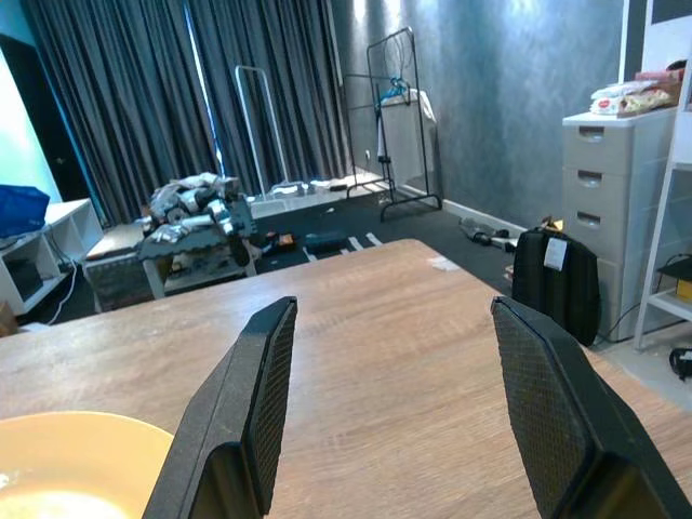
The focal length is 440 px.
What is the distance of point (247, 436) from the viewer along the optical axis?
6.7 cm

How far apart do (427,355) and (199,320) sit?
11.97 inches

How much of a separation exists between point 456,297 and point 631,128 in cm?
101.6

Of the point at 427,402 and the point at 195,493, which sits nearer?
the point at 195,493

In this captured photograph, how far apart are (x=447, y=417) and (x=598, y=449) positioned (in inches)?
11.17

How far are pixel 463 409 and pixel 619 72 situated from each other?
5.630ft

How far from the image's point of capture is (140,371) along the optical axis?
469 millimetres

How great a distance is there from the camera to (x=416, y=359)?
407mm

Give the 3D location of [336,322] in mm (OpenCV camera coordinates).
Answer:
(-10, 79, 498)

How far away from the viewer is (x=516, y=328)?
93mm

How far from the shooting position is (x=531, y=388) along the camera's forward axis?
0.085 m

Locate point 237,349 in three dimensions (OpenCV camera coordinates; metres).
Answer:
(-0.021, 0.018, 0.083)

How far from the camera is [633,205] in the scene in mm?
1245

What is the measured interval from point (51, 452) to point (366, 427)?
0.663 ft

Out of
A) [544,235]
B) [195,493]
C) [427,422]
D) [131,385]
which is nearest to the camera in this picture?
[195,493]

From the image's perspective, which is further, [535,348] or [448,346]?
[448,346]

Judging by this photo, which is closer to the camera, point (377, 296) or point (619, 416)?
point (619, 416)

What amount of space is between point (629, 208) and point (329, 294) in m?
1.083

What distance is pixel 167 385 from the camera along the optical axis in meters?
0.436

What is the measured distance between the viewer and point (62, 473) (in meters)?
0.248

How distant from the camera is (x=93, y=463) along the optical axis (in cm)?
24.8

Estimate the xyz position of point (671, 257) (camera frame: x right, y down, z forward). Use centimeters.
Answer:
(96.7, 1.5, 129.7)

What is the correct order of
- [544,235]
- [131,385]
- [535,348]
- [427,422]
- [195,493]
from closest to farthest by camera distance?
[195,493] < [535,348] < [427,422] < [131,385] < [544,235]
